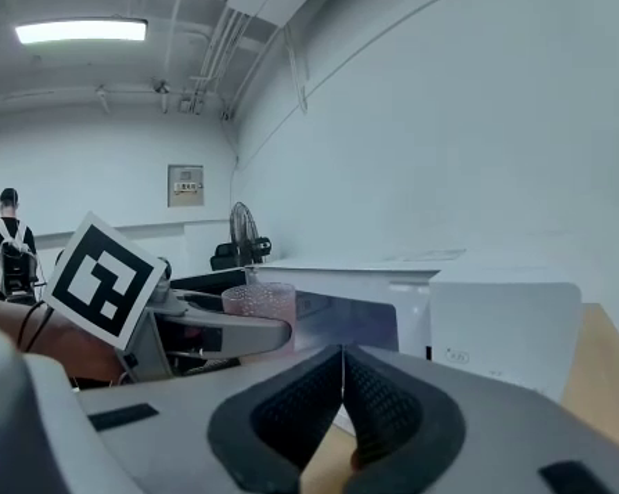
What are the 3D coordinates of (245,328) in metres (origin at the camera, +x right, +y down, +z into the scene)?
(-0.053, 0.066, 0.165)

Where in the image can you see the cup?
(258, 298)

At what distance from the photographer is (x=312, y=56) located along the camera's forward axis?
1273mm

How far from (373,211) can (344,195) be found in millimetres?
229

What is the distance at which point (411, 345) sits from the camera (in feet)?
0.494

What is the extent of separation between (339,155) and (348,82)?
46.2cm

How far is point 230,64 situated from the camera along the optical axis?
1907 mm

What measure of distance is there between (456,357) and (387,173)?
0.959 metres

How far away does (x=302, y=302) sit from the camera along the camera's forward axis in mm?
464

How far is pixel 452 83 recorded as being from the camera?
1.901 ft

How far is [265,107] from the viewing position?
1.909 m

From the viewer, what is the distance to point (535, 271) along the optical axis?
7.1cm

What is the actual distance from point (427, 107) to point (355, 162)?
46.6cm

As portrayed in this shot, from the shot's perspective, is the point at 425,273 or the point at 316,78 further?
the point at 316,78

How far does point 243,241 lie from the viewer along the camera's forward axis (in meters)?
1.609

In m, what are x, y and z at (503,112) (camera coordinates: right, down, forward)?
(0.660, -0.478, 0.457)

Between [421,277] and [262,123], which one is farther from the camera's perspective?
[262,123]

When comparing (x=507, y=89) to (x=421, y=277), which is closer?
(x=421, y=277)
